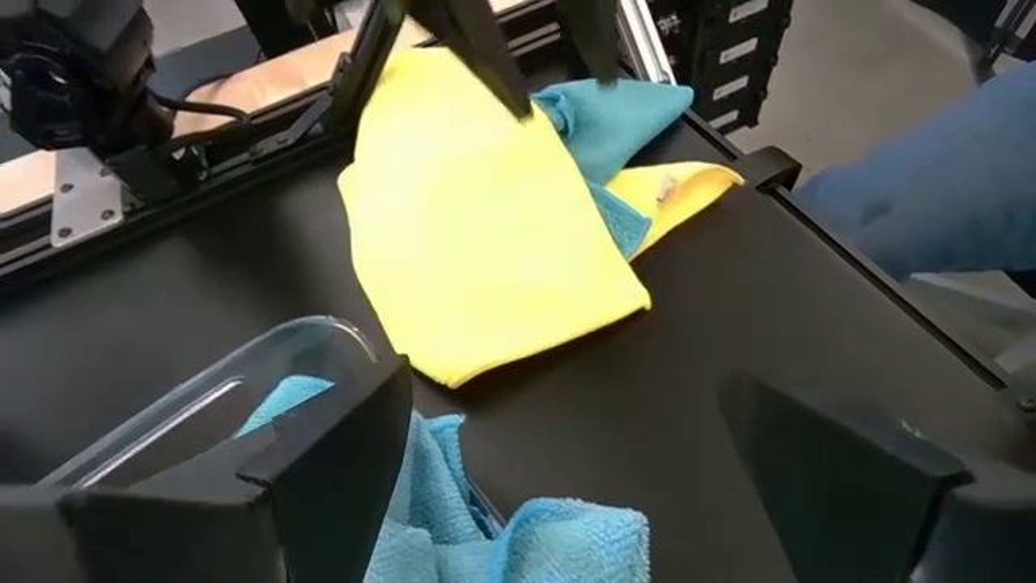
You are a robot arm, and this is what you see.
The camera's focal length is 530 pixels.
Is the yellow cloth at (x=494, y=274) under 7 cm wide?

No

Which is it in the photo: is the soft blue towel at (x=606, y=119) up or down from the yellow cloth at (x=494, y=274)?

Up

